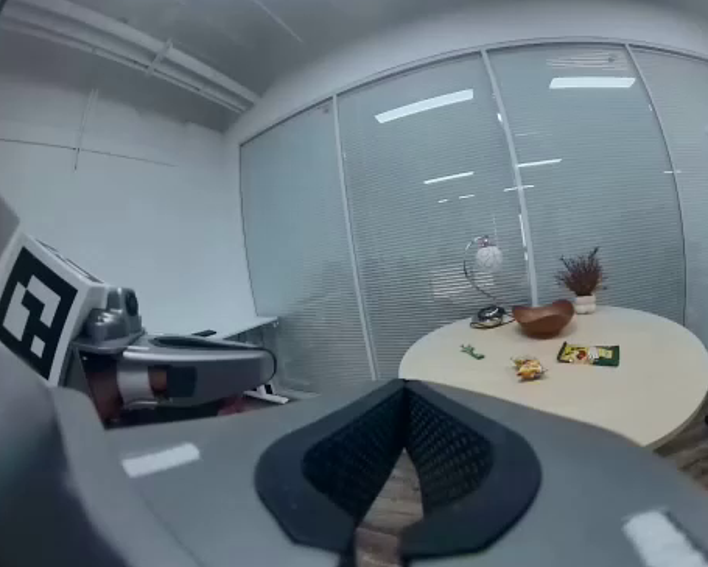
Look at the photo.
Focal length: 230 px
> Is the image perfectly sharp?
No, it's somewhat soft and blurry.
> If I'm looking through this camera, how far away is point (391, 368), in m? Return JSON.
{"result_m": 1.56}
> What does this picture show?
A wide-angle view past a dark gripper shows a room with blinds behind glass panels and a pale round table holding a lamp, a brown bowl, a plant in a white pot and some small packets.
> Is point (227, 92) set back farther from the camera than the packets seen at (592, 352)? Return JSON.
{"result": true}
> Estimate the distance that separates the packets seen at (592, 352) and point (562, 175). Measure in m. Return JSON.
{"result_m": 1.04}
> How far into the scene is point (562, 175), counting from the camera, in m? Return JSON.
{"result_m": 0.88}
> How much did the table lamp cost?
Can't tell from the photo.
